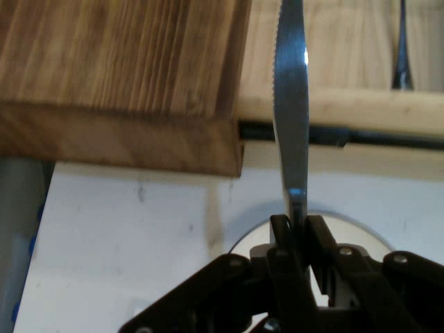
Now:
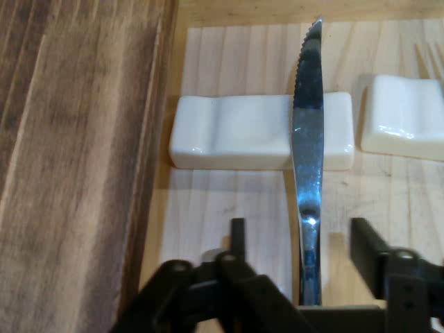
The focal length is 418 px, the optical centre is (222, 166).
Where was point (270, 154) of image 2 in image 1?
out of view
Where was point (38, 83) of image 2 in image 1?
out of view
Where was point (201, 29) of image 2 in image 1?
out of view
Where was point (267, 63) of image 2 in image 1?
out of view
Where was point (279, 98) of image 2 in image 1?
out of view
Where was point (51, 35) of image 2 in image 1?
out of view
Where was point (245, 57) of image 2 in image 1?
out of view
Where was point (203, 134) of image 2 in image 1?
out of view
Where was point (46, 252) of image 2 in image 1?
out of view
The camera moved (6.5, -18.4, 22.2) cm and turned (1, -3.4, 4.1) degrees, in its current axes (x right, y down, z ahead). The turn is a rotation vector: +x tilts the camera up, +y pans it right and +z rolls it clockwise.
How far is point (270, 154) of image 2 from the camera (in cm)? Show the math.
Match in image 1: out of view, so can't triangulate
Estimated depth ≈ 23.7 cm
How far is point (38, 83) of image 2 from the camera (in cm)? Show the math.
Match in image 1: out of view, so can't triangulate
Estimated depth ≈ 16.3 cm
